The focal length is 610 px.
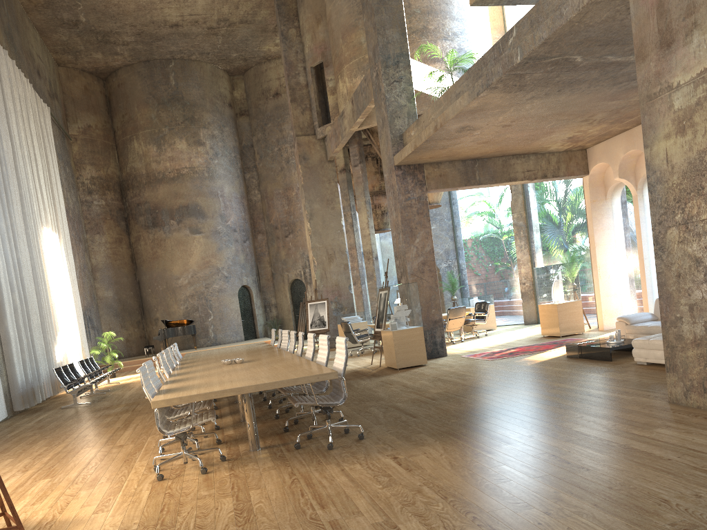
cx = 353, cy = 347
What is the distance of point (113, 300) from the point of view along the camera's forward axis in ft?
78.3

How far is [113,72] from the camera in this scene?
23.9 meters

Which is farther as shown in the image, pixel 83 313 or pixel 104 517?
pixel 83 313

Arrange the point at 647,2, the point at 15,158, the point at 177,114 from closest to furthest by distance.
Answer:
the point at 647,2
the point at 15,158
the point at 177,114

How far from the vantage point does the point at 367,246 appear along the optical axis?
18.1m

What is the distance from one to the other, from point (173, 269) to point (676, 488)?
22.6m

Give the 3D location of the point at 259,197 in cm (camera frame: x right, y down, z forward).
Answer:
(-406, -649, 2636)

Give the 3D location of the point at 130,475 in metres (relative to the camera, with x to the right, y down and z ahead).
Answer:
(-2.12, 1.23, 5.78)

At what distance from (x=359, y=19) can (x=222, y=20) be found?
8.15 meters

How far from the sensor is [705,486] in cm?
356

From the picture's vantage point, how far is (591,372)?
8.03 metres

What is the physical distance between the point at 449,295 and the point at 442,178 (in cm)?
732

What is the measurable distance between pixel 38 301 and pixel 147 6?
36.0ft

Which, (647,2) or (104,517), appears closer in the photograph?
(104,517)

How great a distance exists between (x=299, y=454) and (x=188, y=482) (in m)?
1.05

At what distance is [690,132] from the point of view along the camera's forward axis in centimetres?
503

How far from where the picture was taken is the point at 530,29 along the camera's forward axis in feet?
23.5

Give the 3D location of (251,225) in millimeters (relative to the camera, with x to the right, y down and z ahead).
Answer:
(-4399, -5260, 26212)

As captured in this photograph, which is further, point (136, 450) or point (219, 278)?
point (219, 278)

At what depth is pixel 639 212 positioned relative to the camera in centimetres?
1207

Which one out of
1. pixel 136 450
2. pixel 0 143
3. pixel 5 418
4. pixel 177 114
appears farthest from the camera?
pixel 177 114

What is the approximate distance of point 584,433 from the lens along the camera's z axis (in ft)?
16.7

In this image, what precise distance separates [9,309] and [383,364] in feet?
25.3
